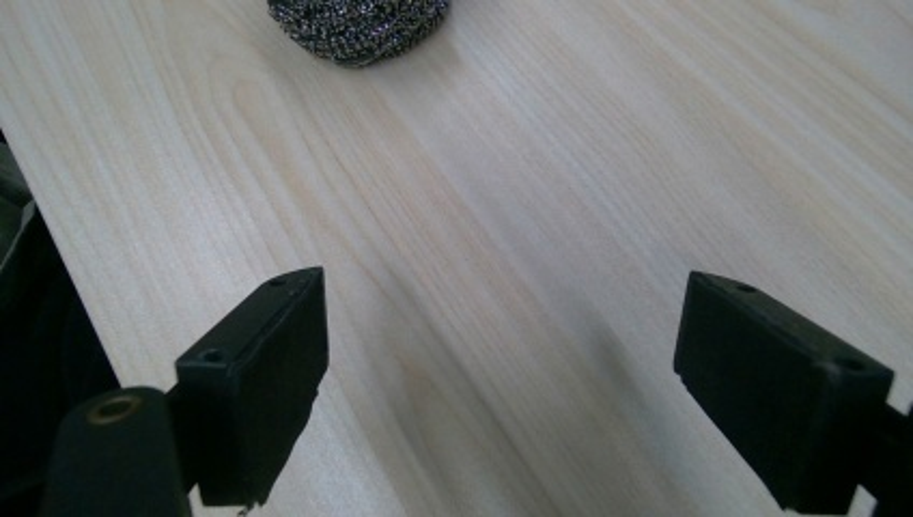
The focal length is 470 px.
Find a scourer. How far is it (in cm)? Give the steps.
Pixel: (358, 24)
Opposite edges: (285, 33), (429, 33)
Apparent span = 429 - 285 = 144 px
Real span ~ 4.3 cm
Depth = focal length * real span / apparent span = 470 * 4.3 / 144 = 14.0 cm
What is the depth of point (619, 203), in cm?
13.4
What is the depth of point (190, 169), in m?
0.144
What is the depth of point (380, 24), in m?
0.131
